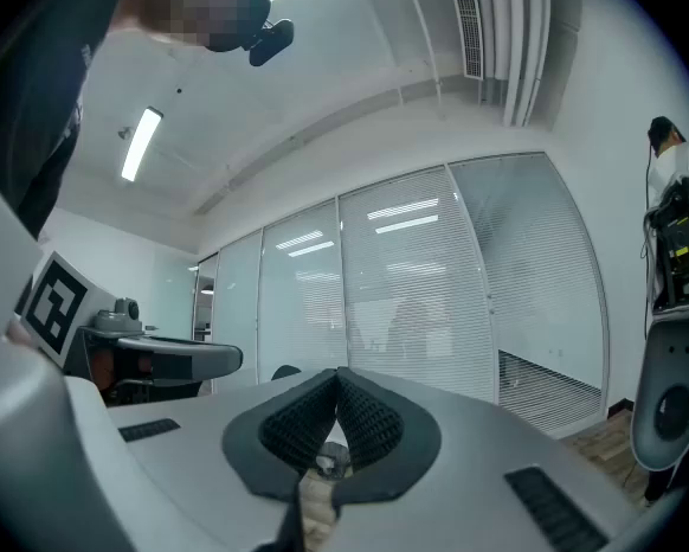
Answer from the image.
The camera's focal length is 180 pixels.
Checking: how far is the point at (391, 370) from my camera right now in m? 1.3m
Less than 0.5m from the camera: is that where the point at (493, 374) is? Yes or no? no
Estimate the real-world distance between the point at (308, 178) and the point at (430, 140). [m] 1.5m
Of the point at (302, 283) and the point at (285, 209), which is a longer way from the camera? the point at (285, 209)
